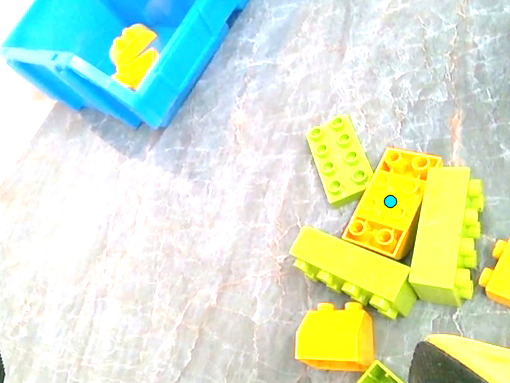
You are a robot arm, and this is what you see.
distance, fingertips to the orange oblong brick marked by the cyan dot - 7.2 in
